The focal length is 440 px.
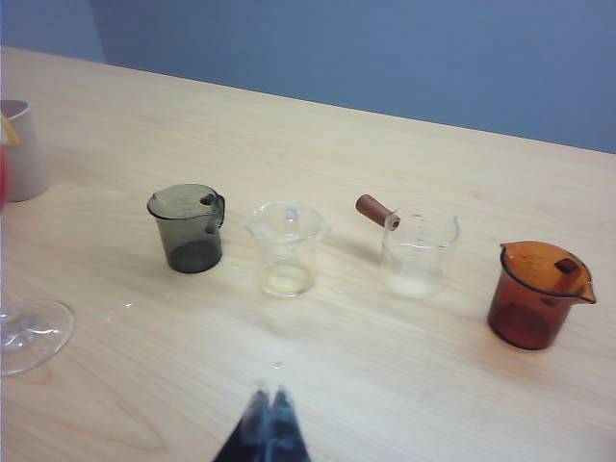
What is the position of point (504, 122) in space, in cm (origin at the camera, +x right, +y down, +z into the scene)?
(28.0, -15.7, 64.5)

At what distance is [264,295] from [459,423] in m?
0.175

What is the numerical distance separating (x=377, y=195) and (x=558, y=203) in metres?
0.202

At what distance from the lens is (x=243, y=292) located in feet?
1.224

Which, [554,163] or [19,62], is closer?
[554,163]

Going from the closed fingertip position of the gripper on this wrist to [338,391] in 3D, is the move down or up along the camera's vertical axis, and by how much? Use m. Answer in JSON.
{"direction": "down", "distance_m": 0.072}

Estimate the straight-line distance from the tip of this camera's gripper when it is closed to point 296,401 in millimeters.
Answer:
209

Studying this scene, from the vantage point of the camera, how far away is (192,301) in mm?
364

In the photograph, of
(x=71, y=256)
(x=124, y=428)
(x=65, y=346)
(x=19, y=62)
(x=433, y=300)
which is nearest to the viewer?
(x=124, y=428)

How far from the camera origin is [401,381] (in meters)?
0.304

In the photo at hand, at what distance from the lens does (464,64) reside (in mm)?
627

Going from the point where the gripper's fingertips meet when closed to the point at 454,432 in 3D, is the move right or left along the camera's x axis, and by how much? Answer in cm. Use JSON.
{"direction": "right", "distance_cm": 9.7}

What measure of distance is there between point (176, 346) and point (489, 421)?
222mm

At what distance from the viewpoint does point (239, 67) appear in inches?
30.93

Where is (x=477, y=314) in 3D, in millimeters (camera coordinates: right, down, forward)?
(133, 69, 356)

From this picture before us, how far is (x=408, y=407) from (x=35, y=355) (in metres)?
0.267

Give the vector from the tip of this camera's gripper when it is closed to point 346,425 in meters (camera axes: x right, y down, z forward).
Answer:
(0.030, 0.087, 0.181)

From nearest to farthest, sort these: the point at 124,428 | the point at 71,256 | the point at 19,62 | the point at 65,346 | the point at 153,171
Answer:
the point at 124,428
the point at 65,346
the point at 71,256
the point at 153,171
the point at 19,62

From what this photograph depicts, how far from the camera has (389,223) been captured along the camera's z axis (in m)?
0.386

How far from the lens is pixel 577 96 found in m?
0.589

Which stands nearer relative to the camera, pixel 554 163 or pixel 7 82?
pixel 554 163

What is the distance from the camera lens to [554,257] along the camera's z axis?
0.330 meters

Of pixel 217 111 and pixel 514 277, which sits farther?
pixel 217 111

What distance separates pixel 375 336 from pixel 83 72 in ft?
2.734

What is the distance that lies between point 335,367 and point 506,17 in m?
0.516

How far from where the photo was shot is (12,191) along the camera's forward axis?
0.476 m

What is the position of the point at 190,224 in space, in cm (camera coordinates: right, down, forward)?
(-10.2, -0.4, 36.2)
